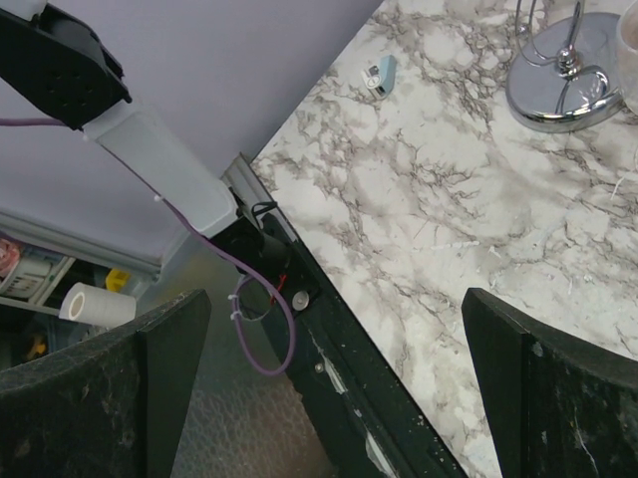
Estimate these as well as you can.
By my estimate, the spot at (3, 329) is 244.6 centimeters from the camera.
From the lens, the spot at (425, 404) is about 45.1 centimeters away.
As for the spot at (225, 385) and the spot at (567, 22), the farther away is the spot at (225, 385).
Relative to the camera, the spot at (406, 452) sits at a depth of 44.6 centimeters.
By my estimate, the spot at (230, 53) is 74.2 centimeters from the camera.
The distance of the spot at (567, 22) from the spot at (406, 452) is about 51.4 centimeters.
The spot at (490, 447) has a depth from the camera of 39.5 centimeters.
